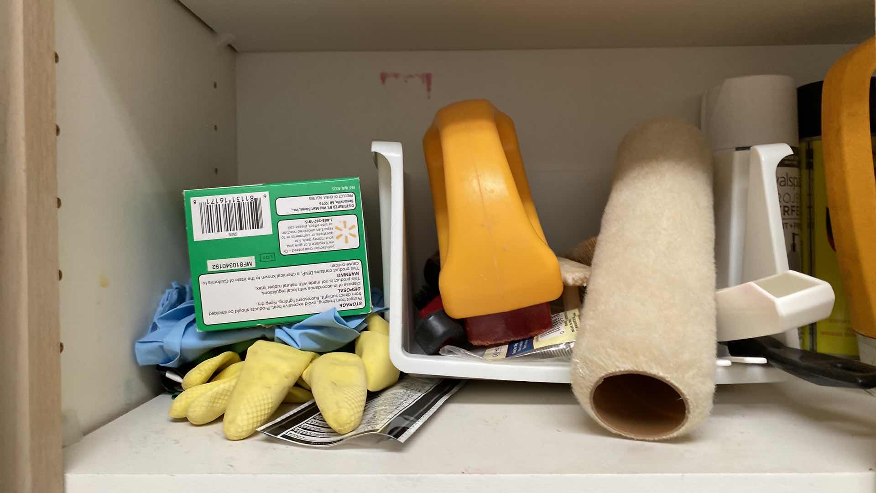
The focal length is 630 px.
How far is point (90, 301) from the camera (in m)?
0.29
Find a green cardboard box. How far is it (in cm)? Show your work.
Pixel: (276, 252)
Endpoints: (188, 260), (363, 243)
Apparent size = √((363 − 188)² + (260 − 243)²) = 176 px
True size ≈ 9.4 cm
Depth = focal length × true size / apparent size = 630 × 9.4 / 176 = 33.6 cm
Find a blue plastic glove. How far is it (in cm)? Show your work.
Pixel: (192, 344)
Endpoints: (134, 344), (384, 309)
Apparent size = √((384 − 134)² + (344 − 309)²) = 252 px
True size ≈ 13.5 cm
Depth = focal length × true size / apparent size = 630 × 13.5 / 252 = 33.8 cm
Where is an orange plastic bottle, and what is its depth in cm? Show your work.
Pixel: (486, 216)
Endpoints: (460, 102), (513, 335)
Apparent size = √((513 − 460)² + (335 − 102)²) = 239 px
True size ≈ 11.8 cm
Depth = focal length × true size / apparent size = 630 × 11.8 / 239 = 31.1 cm
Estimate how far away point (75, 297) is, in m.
0.28
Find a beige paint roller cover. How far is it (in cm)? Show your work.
Pixel: (651, 290)
Endpoints: (638, 437), (667, 118)
Apparent size = √((667 − 638)² + (437 − 118)²) = 320 px
True size ≈ 14.7 cm
Depth = focal length × true size / apparent size = 630 × 14.7 / 320 = 28.9 cm
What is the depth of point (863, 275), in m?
0.31
